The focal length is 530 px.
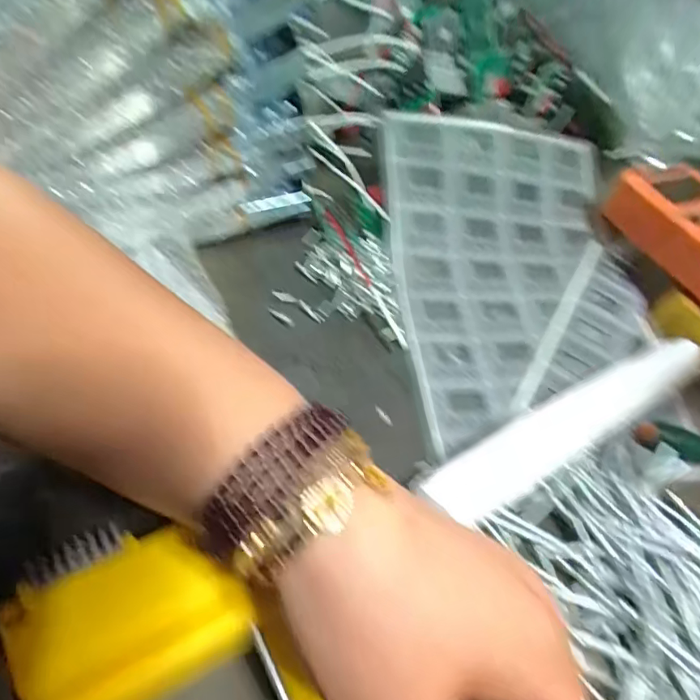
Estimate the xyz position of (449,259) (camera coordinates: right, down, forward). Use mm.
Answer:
(67, -61, 356)

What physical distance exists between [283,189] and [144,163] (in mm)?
91

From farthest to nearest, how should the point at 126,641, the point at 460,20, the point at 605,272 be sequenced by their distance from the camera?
the point at 460,20, the point at 605,272, the point at 126,641

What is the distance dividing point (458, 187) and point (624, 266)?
0.142 metres

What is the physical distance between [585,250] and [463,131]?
12.5cm

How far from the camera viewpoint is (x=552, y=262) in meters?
0.378

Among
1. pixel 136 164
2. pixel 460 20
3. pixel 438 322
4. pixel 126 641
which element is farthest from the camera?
pixel 460 20

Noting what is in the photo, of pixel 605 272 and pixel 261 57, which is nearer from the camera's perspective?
pixel 261 57

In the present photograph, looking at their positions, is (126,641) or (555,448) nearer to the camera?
(126,641)

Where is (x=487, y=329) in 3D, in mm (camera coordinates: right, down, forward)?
(87, -13, 337)

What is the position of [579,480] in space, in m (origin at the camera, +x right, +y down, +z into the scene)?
(0.120, 0.068, 0.277)

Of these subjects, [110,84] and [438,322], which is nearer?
[110,84]

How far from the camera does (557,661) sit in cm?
14.4

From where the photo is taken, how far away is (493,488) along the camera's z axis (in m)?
0.243

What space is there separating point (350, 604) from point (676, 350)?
29.1 centimetres

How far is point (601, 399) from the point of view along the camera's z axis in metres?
0.285

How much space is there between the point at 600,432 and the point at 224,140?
9.98 inches

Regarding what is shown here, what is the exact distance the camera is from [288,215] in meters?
0.351

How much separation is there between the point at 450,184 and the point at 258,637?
298 mm

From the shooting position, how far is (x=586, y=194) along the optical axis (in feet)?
1.349

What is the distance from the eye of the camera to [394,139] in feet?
1.204

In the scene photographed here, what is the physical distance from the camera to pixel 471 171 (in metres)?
0.371

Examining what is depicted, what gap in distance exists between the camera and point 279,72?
0.293 metres
